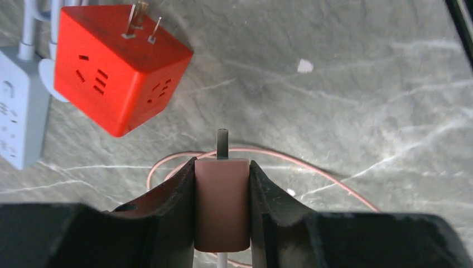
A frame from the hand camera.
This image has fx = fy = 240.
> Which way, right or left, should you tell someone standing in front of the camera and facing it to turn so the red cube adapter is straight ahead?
right
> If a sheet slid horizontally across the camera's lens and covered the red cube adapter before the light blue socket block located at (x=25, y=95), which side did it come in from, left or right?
right
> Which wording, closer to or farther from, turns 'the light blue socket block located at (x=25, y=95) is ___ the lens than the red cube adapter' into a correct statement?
farther from
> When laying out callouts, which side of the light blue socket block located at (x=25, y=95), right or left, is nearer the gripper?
right
